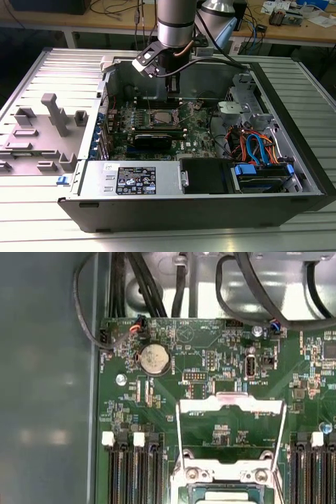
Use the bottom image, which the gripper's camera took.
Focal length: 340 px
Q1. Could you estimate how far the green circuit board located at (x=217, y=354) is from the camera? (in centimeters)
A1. It's 23.4 centimeters away.

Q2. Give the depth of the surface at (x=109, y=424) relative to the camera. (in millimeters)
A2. Its depth is about 239 millimeters.

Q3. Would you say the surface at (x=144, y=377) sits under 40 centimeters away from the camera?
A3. Yes.

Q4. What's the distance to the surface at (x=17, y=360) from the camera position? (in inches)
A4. About 6.1 inches from the camera.

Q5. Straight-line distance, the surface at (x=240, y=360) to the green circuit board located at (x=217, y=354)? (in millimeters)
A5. Best guess: 16 millimeters.

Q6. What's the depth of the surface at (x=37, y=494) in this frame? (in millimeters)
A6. It's roughly 167 millimeters from the lens.

